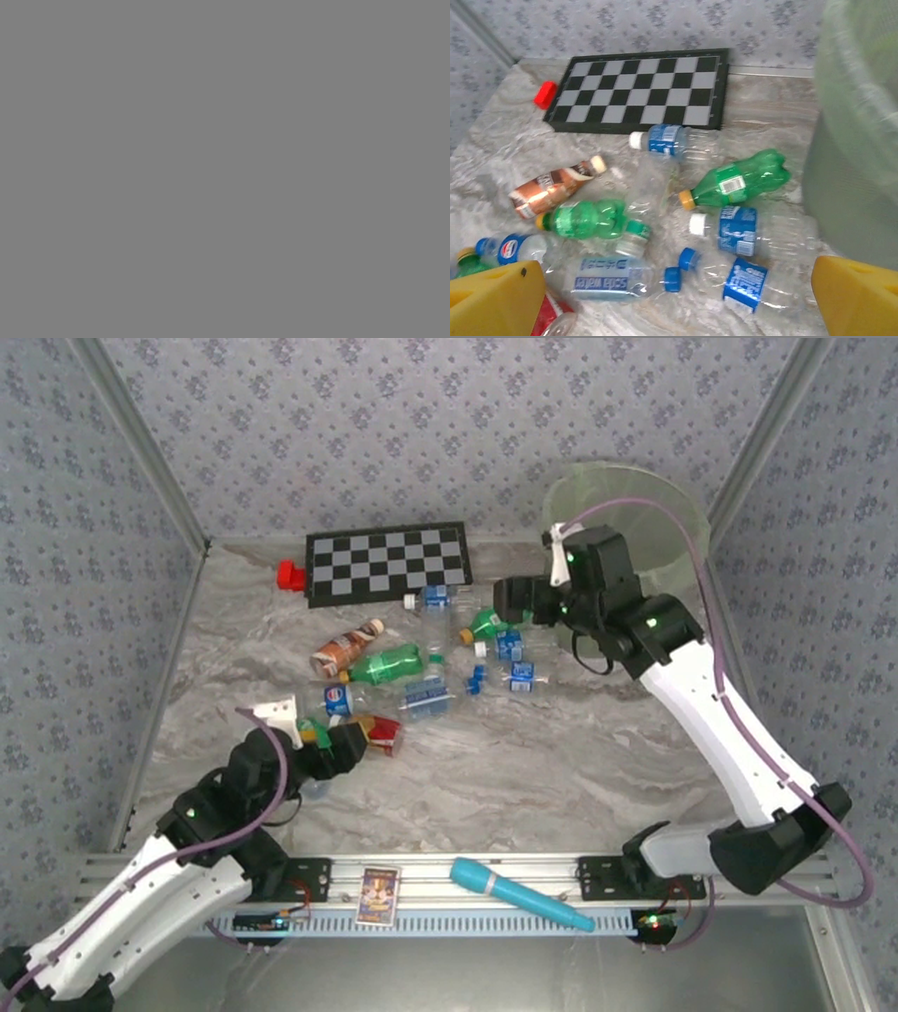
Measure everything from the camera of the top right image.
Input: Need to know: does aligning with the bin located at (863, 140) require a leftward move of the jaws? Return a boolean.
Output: false
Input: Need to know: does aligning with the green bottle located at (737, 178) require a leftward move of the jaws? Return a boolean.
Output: false
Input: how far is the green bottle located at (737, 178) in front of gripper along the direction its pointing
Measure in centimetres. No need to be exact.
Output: 27 cm
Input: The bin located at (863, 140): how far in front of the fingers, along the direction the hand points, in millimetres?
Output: 84 mm
